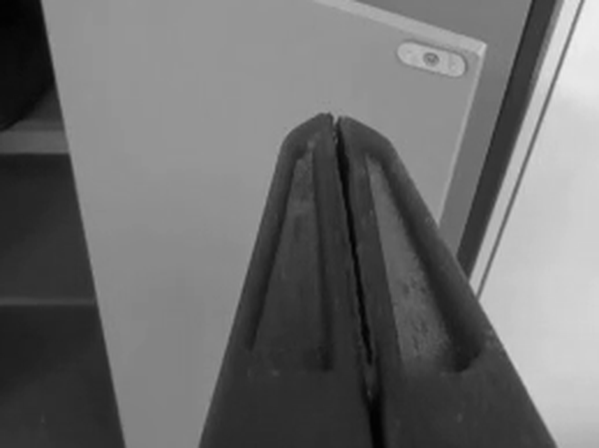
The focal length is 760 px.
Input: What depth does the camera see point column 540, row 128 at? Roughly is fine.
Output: 387 millimeters.
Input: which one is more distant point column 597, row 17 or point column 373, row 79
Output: Point column 597, row 17.
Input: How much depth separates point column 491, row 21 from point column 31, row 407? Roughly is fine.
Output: 317 millimeters.
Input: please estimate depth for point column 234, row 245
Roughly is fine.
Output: 364 millimeters.
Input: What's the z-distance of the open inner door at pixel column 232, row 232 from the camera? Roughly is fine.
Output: 355 millimeters.
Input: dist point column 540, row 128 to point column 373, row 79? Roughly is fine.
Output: 169 millimeters.
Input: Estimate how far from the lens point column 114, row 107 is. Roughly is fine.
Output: 330 millimeters.
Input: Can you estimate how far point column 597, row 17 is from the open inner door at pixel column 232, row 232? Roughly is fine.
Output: 193 millimeters.
